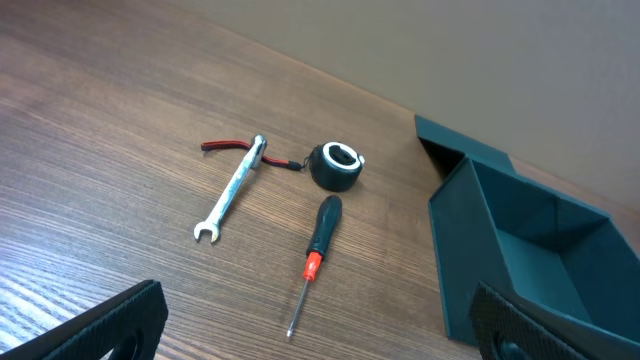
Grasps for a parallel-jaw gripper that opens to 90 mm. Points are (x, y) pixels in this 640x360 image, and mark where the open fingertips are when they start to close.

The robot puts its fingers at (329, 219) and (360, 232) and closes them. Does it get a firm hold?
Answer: No

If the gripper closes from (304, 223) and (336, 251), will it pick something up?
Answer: Yes

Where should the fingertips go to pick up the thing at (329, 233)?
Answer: [[300, 230], [339, 247]]

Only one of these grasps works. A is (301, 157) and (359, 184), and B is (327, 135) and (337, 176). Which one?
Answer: A

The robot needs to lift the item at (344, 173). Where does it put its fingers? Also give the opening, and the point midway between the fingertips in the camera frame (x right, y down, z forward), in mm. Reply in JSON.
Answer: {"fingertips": [[299, 155], [362, 187]], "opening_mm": 82, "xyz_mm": [12, -11, 378]}

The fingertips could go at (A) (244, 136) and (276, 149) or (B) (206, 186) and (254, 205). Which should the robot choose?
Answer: B

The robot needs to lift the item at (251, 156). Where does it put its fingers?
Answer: [[217, 183], [249, 196]]

